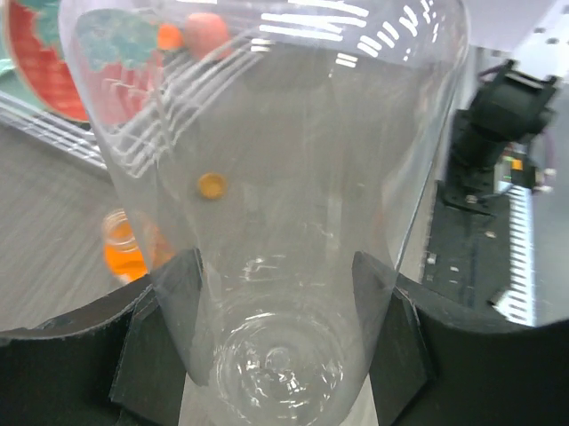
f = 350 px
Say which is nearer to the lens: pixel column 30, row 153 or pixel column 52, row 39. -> Pixel column 52, row 39.
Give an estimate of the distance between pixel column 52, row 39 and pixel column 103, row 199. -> 206 mm.
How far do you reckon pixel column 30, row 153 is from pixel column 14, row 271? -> 194 mm.
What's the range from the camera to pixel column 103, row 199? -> 467 mm.
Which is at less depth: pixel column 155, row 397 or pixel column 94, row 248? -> Pixel column 155, row 397.
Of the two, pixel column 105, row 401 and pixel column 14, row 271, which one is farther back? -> Pixel column 14, row 271.
